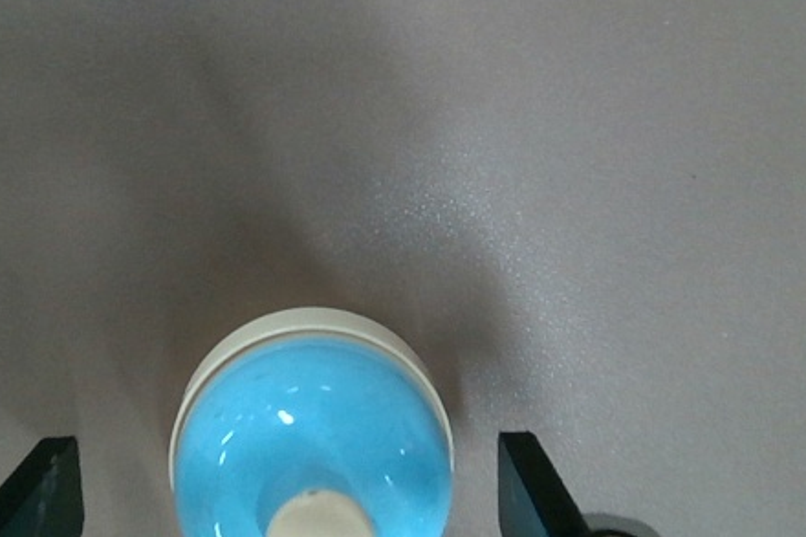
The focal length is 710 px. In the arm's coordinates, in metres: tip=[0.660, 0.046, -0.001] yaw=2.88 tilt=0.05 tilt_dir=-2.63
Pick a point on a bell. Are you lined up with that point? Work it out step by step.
Bell: pixel (294, 451)
Spot straight below the gripper: (289, 446)
Gap right in the picture ≈ 0.002 m
Gap up in the picture ≈ 0.014 m
Picture right, in the arm's axes = (cos(yaw), sin(yaw)) = (cos(2.88), sin(2.88)) = (-0.966, 0.259)
Picture up, in the arm's axes = (-sin(yaw), cos(yaw)) = (-0.259, -0.966)
Move = gap right * picture right + gap up * picture up = 0.002 * (-0.966, 0.259) + 0.014 * (-0.259, -0.966) = (-0.006, -0.013) m
Goal = tip + move = (0.660, 0.046) + (-0.006, -0.013) = (0.654, 0.033) m
Distance to move = sqrt((-0.006)^2 + (-0.013)^2) = 0.014 m
Lined up (within 0.02 m)? 0.014 < 0.02, so yes
